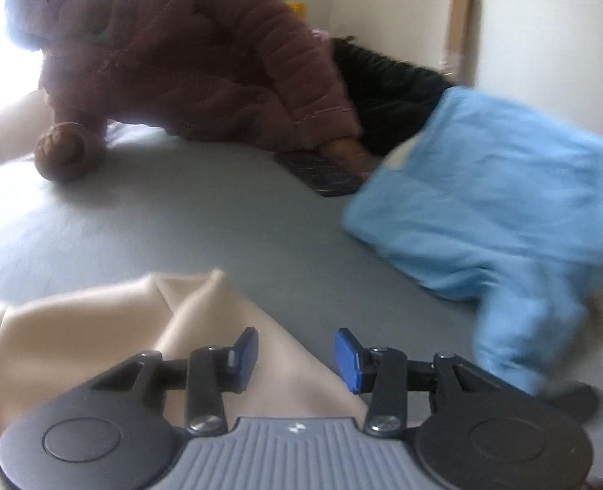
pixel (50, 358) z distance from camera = 16 cm
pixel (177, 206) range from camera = 36 cm
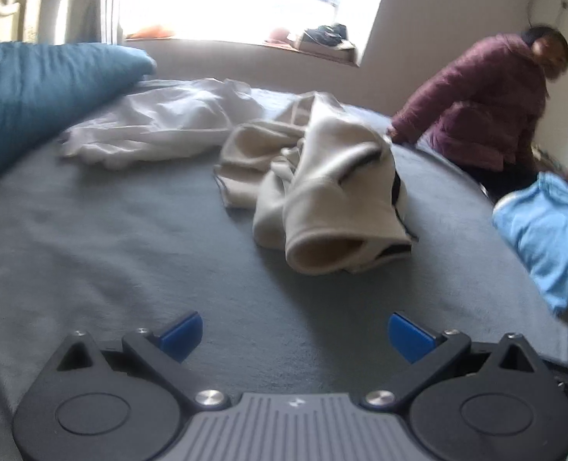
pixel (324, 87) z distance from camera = 147 cm
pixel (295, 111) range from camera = 48 cm
